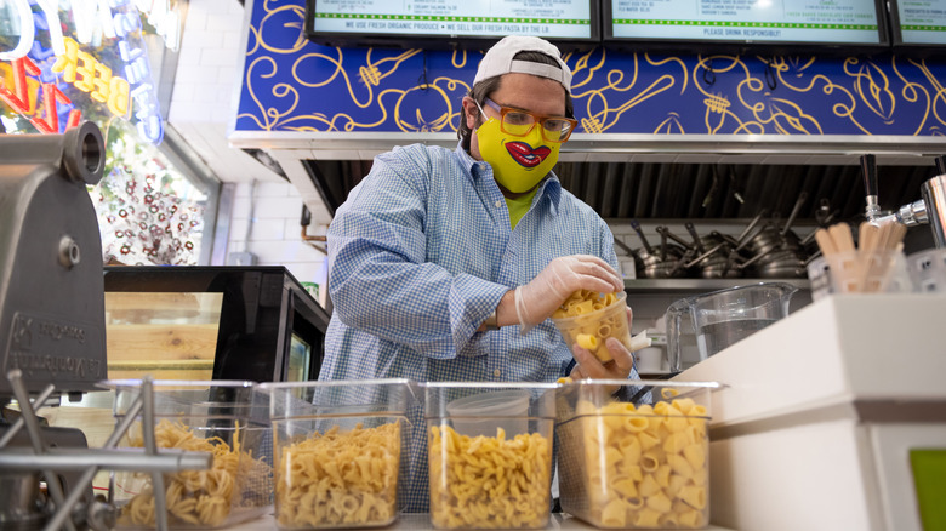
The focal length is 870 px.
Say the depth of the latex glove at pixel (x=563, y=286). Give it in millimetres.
~1318 mm
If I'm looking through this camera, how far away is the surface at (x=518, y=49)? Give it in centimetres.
~192.9 cm
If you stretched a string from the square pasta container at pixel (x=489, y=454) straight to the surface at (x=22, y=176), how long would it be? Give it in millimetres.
~668 mm
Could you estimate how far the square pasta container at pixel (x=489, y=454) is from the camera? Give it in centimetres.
~104.9 cm
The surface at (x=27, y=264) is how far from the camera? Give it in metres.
~1.058 m
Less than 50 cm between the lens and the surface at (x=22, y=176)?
no
